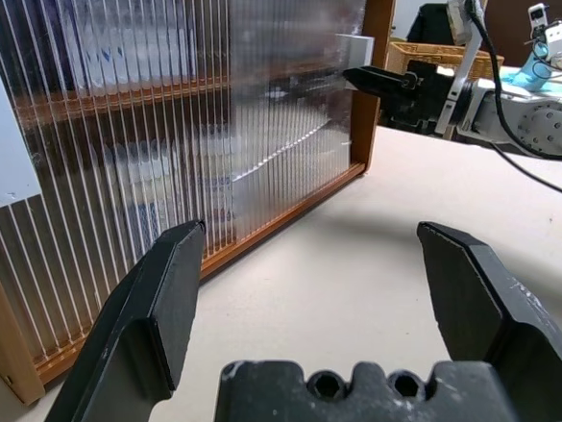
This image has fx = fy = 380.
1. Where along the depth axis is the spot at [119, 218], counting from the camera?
24.4 cm
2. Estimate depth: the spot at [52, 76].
18.9 cm
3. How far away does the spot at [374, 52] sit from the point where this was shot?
46.0 cm
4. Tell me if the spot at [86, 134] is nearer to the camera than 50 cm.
yep
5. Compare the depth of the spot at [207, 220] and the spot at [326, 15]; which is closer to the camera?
the spot at [207, 220]
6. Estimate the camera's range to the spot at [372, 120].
51.5 cm
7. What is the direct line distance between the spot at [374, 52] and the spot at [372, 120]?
9.0 cm
